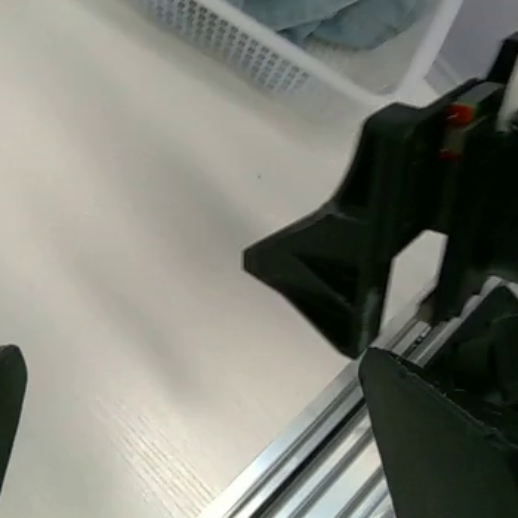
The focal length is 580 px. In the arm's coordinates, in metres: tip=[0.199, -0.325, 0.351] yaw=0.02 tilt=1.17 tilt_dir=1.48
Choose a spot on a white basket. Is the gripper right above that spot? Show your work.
White basket: at (329, 79)
Going straight down, the gripper lands at: (95, 431)
Error right in the image ~ 0.164 m
Error up in the image ~ 0.280 m
Image right, in the arm's axes = (cos(yaw), sin(yaw)) = (cos(0.02), sin(0.02)) = (1.000, 0.020)
Image up, in the arm's axes = (-sin(yaw), cos(yaw)) = (-0.020, 1.000)
Move = error right * image right + error up * image up = 0.164 * (1.000, 0.020) + 0.280 * (-0.020, 1.000) = (0.158, 0.283) m
Goal = tip + move = (0.199, -0.325) + (0.158, 0.283) = (0.357, -0.042) m
Distance to move = sqrt(0.158**2 + 0.283**2) = 0.324 m
Lined up (within 0.02 m)? 0.324 >= 0.02, so no
